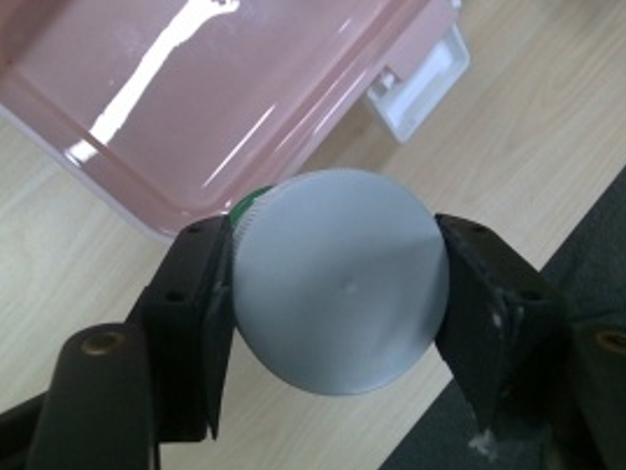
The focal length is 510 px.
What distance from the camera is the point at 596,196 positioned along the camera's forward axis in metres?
0.344

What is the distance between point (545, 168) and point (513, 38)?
0.085 metres

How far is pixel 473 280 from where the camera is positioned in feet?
0.268

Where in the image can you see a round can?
(343, 282)

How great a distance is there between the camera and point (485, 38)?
31.7 centimetres

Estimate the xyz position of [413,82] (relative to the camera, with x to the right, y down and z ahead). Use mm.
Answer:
(38, -58, 195)

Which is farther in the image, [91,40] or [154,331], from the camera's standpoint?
[91,40]

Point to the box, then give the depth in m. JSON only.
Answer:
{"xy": [175, 50], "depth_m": 0.268}

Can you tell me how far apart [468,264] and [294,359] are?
0.034 m

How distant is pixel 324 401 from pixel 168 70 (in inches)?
8.43

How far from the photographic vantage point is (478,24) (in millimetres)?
316

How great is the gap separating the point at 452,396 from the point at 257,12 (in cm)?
32.1

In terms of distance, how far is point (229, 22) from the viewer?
0.274 meters

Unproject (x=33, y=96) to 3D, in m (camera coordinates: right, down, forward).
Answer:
(-0.144, -0.072, 0.251)

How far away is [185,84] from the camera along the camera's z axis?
10.68 inches

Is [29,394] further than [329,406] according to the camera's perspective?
No

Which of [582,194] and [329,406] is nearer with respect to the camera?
[329,406]

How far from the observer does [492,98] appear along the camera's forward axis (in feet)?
1.053

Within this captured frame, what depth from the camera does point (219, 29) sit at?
0.273 metres

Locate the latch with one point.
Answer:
[420,75]
